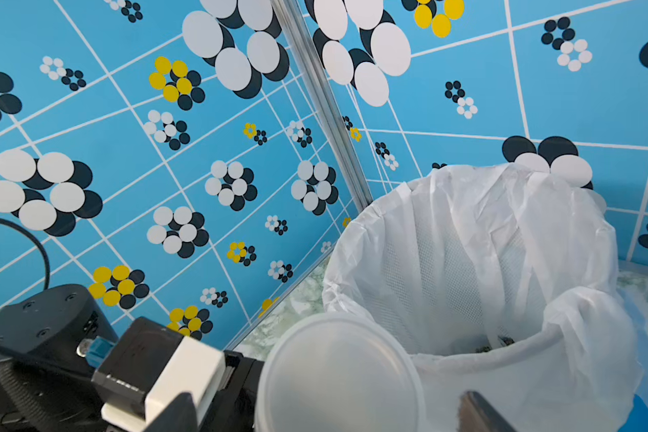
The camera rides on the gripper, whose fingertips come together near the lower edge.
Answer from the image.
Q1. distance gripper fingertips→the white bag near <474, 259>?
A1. Roughly 37.8cm.

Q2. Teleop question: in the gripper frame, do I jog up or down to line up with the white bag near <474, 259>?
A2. Down.

